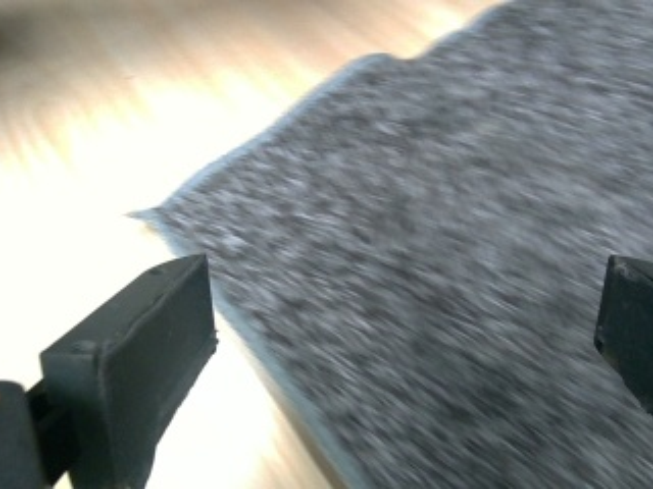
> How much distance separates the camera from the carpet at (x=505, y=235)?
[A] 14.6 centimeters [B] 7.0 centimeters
A
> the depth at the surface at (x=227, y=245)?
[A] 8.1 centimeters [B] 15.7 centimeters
B
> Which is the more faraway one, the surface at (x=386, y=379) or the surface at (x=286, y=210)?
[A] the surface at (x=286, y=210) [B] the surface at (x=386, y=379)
A
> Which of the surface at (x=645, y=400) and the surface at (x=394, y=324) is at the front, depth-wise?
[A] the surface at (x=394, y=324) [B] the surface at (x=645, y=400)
B
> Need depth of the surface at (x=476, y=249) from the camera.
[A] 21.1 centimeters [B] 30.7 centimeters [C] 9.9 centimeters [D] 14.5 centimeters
D
